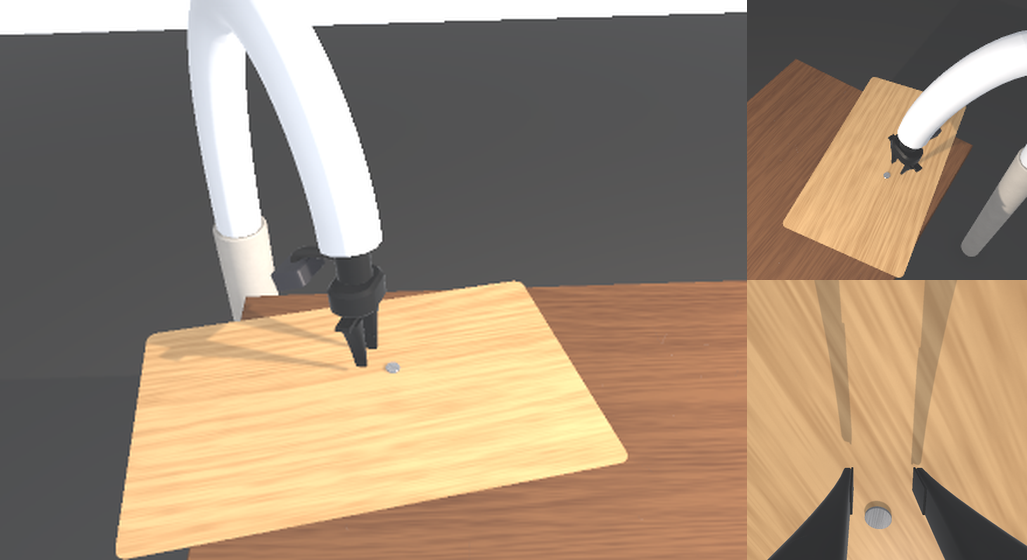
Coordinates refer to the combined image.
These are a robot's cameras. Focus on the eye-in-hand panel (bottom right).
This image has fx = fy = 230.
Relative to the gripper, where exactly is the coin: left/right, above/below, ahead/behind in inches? left: 0.0 inches, down: 1.3 inches, forward: 0.4 inches
